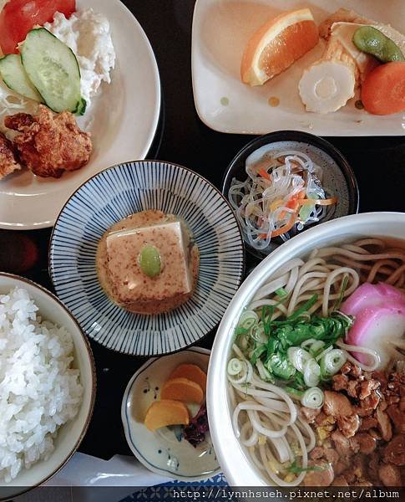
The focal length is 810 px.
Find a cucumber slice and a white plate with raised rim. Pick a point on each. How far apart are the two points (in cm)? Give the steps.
Cucumber slice: pixel (53, 70), depth: about 55.5 cm
White plate with raised rim: pixel (164, 439), depth: about 54.7 cm
Offset across the image: about 26.2 cm
Depth offset = 55.5 - 54.7 = 0.8 cm
Straight-line distance = sqrt(offset across the image^2 + depth offset^2) = sqrt(26.2^2 + 0.8^2) = 26.2 cm
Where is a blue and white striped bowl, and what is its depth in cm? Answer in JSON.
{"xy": [121, 204], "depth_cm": 56.0}
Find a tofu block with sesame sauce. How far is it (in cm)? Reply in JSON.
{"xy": [152, 267], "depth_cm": 54.6}
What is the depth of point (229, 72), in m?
0.572
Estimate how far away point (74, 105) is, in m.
0.561
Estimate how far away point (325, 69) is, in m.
0.553
